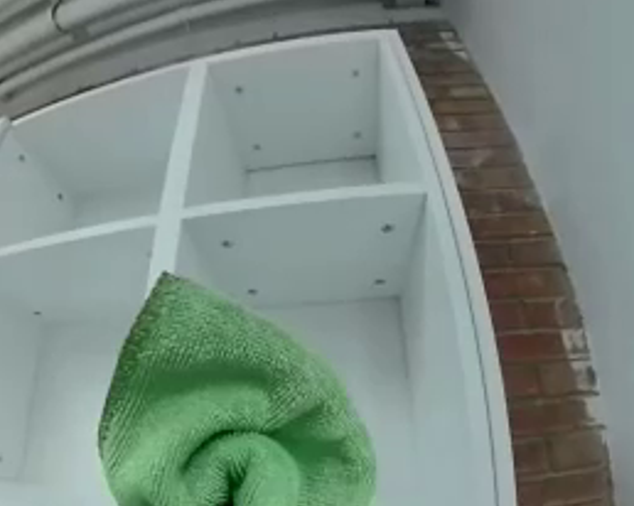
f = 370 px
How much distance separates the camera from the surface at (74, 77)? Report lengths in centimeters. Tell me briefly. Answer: From the viewpoint of this photo, the surface at (74, 77) is 118.4 cm away.
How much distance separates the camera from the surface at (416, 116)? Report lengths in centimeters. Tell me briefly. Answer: From the viewpoint of this photo, the surface at (416, 116) is 45.4 cm away.
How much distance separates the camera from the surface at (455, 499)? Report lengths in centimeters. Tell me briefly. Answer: From the viewpoint of this photo, the surface at (455, 499) is 28.8 cm away.
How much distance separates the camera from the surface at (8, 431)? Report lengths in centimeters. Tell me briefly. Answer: From the viewpoint of this photo, the surface at (8, 431) is 46.1 cm away.
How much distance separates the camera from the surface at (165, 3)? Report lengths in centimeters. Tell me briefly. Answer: From the viewpoint of this photo, the surface at (165, 3) is 103.5 cm away.
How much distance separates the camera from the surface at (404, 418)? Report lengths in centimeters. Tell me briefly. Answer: From the viewpoint of this photo, the surface at (404, 418) is 48.6 cm away.
